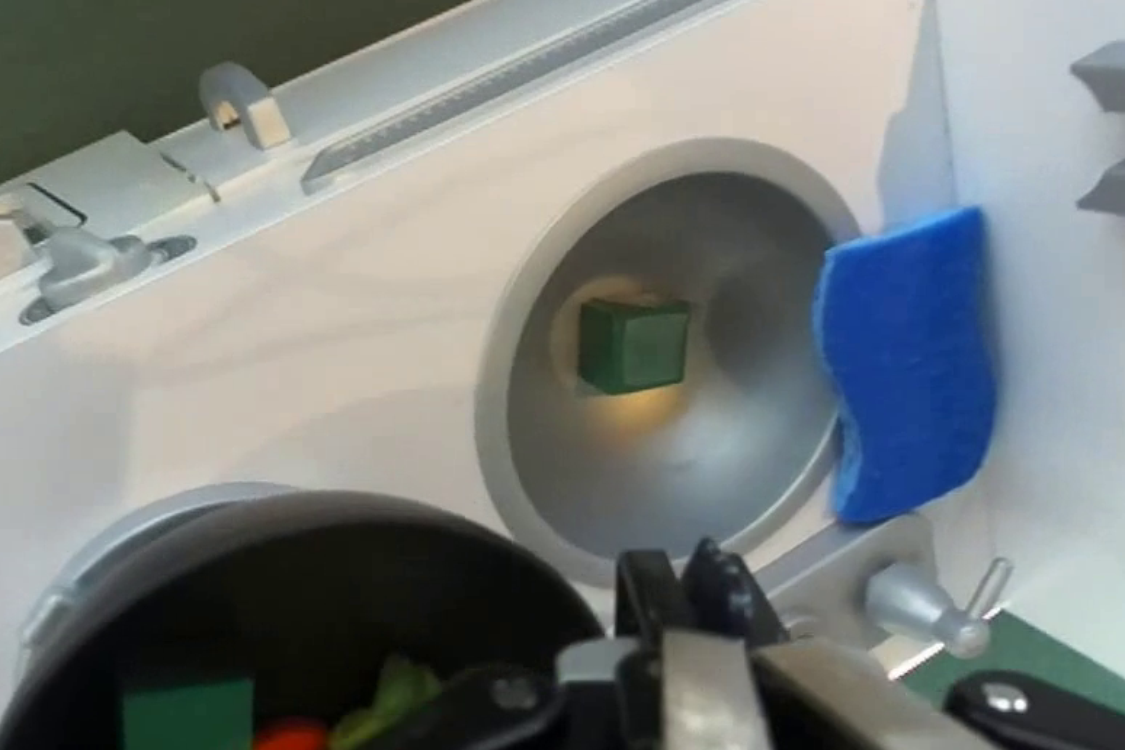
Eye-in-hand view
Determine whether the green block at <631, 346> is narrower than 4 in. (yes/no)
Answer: Yes
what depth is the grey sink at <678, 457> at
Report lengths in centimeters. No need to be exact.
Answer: 43 cm
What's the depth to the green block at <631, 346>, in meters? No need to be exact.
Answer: 0.41 m
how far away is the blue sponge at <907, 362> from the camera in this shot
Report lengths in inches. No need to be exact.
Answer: 15 in
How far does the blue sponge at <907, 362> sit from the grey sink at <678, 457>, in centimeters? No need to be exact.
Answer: 9 cm
